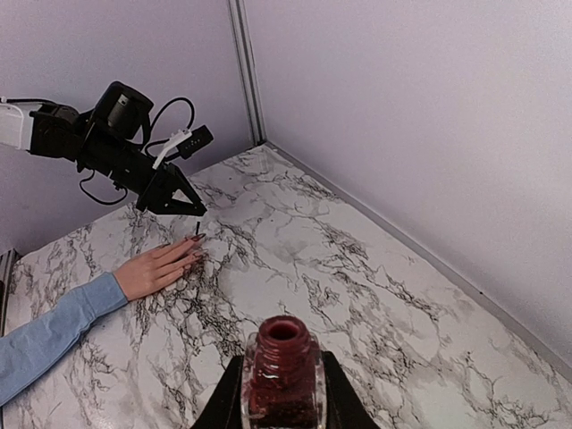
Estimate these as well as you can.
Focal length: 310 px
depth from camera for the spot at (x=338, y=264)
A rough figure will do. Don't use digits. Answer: four hundred forty-eight millimetres
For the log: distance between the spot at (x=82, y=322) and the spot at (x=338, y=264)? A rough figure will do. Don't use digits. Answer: three hundred ninety-six millimetres
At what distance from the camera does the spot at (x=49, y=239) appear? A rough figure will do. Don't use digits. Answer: six hundred forty-five millimetres
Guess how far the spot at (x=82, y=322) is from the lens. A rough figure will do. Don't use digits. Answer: three hundred seventy-six millimetres
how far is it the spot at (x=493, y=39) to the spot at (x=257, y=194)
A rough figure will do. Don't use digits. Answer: four hundred eighty-four millimetres
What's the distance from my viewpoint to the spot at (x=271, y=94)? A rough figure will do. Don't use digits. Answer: six hundred ninety-five millimetres
